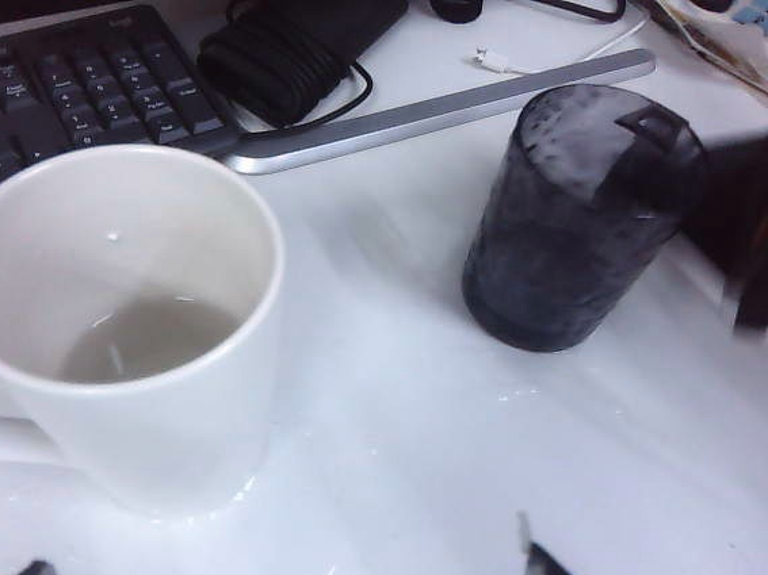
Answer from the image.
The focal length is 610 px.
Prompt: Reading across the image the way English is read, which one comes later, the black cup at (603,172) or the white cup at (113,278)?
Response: the black cup

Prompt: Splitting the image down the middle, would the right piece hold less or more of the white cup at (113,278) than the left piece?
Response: less

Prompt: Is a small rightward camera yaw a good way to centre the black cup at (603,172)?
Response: yes

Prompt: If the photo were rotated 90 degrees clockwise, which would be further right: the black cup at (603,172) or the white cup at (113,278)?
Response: the black cup

